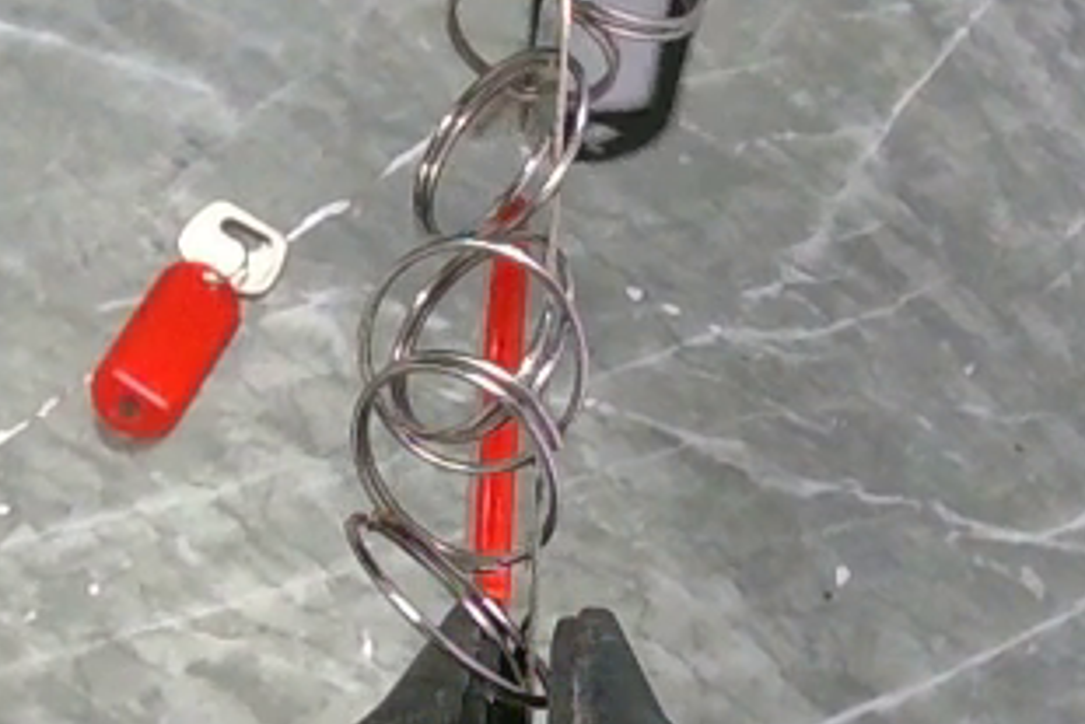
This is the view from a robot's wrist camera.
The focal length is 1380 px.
The true width of the red fob at (152, 375) is 0.02 m.
Physically, the red fob at (152, 375) is about 0.04 m in length.
